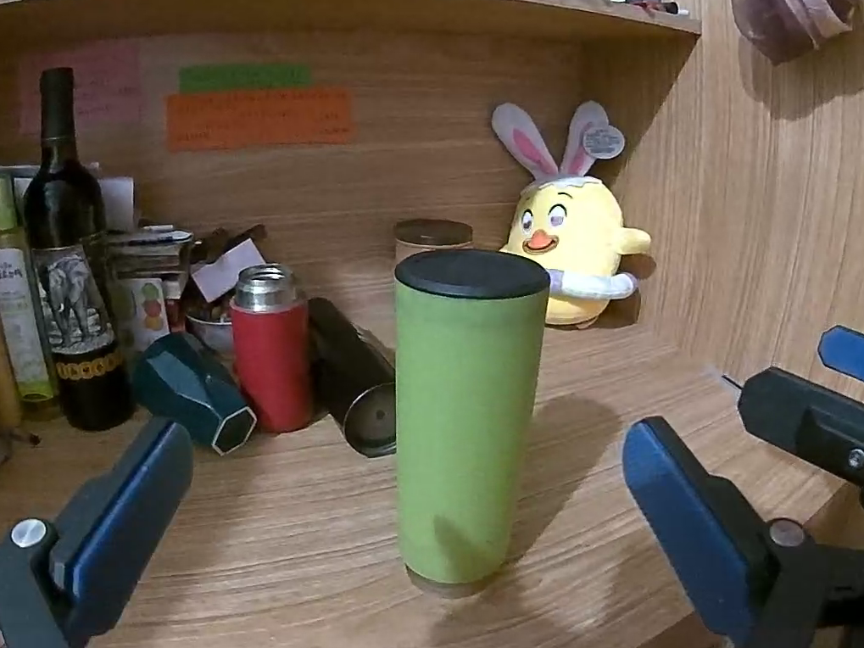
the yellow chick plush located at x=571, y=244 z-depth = 0.556 meters
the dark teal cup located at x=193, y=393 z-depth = 0.355 meters
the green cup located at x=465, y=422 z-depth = 0.208 meters
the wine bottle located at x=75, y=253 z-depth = 0.333 meters
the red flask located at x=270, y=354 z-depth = 0.375 meters
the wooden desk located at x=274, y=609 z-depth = 0.232 meters
